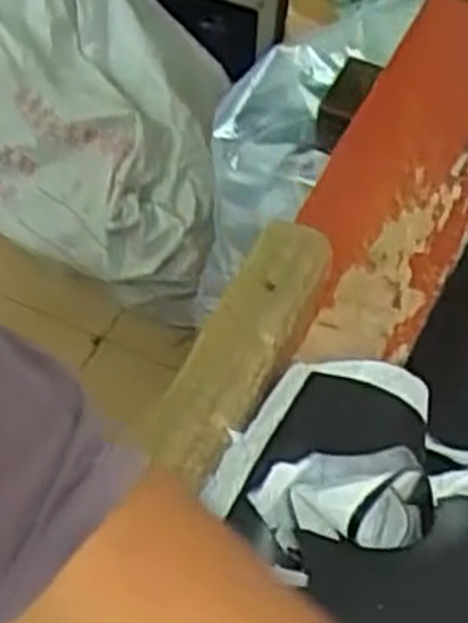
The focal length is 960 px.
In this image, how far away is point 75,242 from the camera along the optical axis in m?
1.59

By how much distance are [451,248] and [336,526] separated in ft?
0.69

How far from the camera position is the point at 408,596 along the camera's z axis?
467 millimetres

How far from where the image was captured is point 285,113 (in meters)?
0.96

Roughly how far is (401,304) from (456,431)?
0.09m

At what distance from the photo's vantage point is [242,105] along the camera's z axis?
38.58 inches

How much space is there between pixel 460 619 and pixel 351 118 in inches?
15.03

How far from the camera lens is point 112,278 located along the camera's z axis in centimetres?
161.9

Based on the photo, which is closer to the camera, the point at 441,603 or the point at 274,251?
the point at 441,603

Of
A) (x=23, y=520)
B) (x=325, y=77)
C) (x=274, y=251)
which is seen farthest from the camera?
(x=325, y=77)

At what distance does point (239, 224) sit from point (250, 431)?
22.51 inches

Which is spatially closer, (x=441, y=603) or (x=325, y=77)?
(x=441, y=603)

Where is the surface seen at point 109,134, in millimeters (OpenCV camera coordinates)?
(-191, -267, 1518)

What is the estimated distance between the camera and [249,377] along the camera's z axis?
496 millimetres

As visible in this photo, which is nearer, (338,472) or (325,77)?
(338,472)

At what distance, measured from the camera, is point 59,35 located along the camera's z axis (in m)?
1.56

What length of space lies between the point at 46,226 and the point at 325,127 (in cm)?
95.3

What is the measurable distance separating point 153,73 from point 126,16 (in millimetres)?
95

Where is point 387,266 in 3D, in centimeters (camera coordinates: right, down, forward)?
(9.4, -2.7, 60.0)

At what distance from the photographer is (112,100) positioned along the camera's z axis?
1.55m

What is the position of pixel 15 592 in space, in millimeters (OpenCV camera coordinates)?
(-74, 95, 316)

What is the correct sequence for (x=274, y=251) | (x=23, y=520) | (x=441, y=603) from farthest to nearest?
(x=274, y=251), (x=441, y=603), (x=23, y=520)

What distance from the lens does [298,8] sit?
1.34 metres
